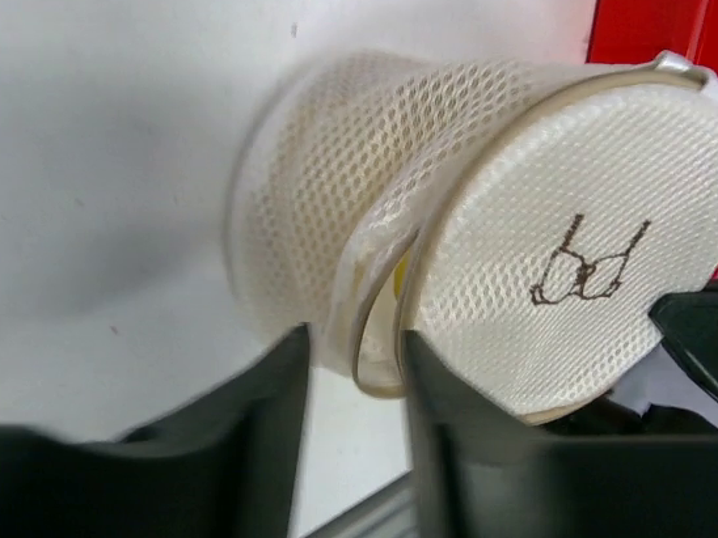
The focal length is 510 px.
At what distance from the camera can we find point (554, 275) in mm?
188

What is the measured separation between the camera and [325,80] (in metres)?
0.228

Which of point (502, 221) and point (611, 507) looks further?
point (502, 221)

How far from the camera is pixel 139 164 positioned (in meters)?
0.191

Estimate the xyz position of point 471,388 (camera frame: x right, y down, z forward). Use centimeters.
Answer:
(2.1, 2.3, 9.6)

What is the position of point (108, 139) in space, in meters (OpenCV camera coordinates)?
(-0.088, -0.045, 0.182)

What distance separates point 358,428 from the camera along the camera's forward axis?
31.9 cm

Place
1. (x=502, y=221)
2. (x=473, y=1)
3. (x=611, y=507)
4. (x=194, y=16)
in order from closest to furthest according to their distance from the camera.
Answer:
1. (x=611, y=507)
2. (x=502, y=221)
3. (x=194, y=16)
4. (x=473, y=1)

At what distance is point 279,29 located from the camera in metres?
0.214

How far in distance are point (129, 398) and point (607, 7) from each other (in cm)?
40.1

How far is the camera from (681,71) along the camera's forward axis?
167mm

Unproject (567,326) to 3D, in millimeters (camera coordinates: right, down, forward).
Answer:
(86, 24, 207)

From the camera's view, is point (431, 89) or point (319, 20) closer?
point (431, 89)

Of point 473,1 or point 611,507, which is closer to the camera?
point 611,507

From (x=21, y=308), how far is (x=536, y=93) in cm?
18.3

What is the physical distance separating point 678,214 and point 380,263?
0.123 metres

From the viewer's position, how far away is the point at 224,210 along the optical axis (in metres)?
0.219

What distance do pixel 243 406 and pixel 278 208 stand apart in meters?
0.125

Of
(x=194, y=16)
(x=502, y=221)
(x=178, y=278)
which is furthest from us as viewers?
(x=178, y=278)

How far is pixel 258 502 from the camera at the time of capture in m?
0.077

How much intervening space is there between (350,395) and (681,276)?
0.609 ft

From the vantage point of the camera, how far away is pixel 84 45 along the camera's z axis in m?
0.170

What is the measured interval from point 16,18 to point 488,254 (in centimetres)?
16.1
